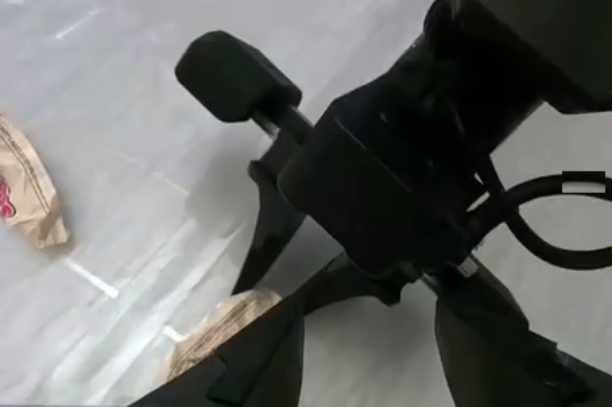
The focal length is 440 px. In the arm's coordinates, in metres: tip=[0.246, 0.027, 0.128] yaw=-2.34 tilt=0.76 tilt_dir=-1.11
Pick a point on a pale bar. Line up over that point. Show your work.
Pale bar: at (10, 174)
Going straight down, the gripper lands at: (271, 366)
Error right in the image ≈ -0.134 m
Error up in the image ≈ 0.084 m
Image right, in the arm's axes = (cos(yaw), sin(yaw)) = (cos(-2.34), sin(-2.34)) = (-0.696, -0.718)
Image up, in the arm's axes = (-sin(yaw), cos(yaw)) = (0.718, -0.696)
Move = error right × image right + error up × image up = -0.134 × (-0.696, -0.718) + 0.084 × (0.718, -0.696) = (0.154, 0.038) m
Target = tip + move = (0.246, 0.027) + (0.154, 0.038) = (0.400, 0.065) m
Distance to move = √(0.154² + 0.038²) = 0.159 m
Lined up already (within 0.02 m)? 0.159 ≥ 0.02, so no
